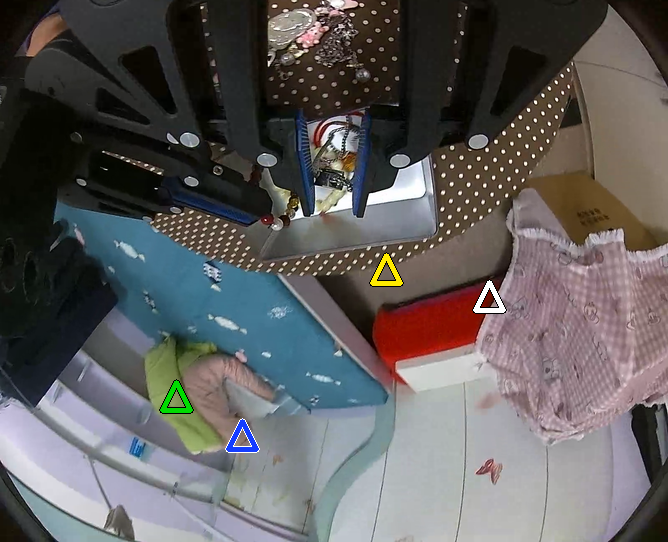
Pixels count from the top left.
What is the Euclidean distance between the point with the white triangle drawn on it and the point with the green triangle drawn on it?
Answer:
Roughly 59.0 in in a straight line.
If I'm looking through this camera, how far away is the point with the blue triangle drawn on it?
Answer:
42.8 in or so.
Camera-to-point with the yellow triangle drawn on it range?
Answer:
That's 47.5 in.
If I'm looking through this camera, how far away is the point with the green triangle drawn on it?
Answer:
Maybe 36.8 in.
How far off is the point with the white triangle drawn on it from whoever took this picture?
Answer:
Close to 38.5 in.
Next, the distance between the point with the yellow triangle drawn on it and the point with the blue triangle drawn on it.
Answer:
Straight line: 44.7 in.
